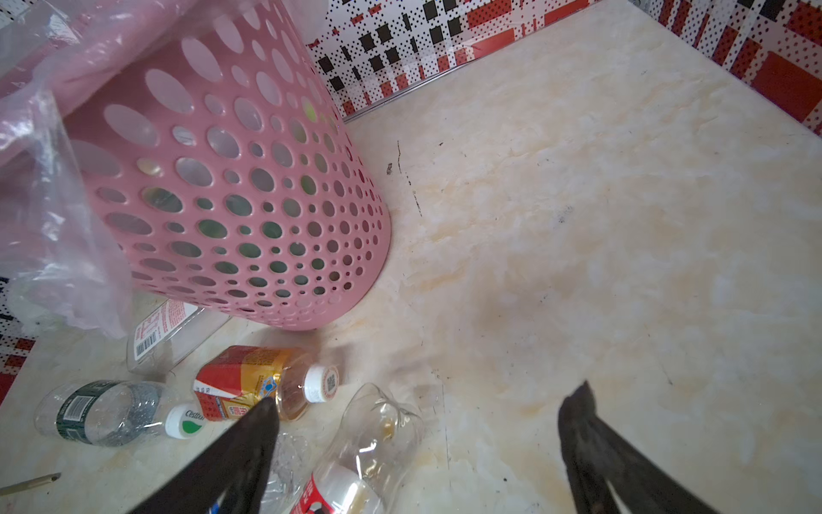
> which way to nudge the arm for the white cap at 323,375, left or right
left
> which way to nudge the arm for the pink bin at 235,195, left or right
left
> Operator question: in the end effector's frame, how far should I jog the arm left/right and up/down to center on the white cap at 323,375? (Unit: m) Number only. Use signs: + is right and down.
[-0.08, 0.12]
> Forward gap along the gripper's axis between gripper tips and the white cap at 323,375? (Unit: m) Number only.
0.12
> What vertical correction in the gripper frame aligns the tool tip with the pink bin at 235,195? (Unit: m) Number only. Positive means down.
-0.04
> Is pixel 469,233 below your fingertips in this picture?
no
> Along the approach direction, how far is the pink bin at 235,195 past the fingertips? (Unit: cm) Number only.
11
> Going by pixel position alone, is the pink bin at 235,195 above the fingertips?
yes
